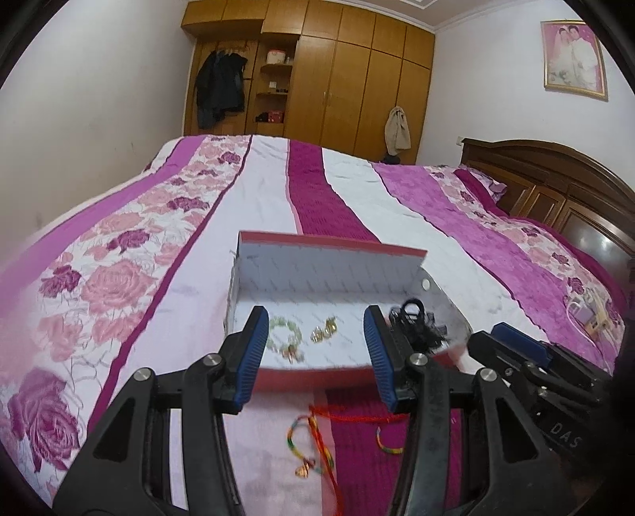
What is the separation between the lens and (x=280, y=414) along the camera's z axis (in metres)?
0.18

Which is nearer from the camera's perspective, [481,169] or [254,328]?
[254,328]

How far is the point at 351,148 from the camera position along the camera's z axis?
99.21 inches

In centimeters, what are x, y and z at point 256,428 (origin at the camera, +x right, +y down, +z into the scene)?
(-4.7, 14.5, 16.0)

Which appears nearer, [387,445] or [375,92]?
[387,445]

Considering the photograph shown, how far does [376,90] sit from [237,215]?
2.54 metres

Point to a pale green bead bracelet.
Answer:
[284, 335]

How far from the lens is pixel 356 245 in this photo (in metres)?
0.32

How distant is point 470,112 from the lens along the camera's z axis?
5.331ft

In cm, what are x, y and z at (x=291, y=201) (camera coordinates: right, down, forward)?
(-6.3, -14.6, 68.5)

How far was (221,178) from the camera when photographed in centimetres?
80.7

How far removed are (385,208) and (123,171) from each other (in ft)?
7.16

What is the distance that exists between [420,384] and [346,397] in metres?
0.17

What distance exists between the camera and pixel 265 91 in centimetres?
251.2

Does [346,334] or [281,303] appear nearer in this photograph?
[346,334]

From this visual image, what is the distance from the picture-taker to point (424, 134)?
2.41 m

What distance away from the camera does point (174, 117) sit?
2.29 m

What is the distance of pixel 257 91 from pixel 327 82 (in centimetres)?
94.8
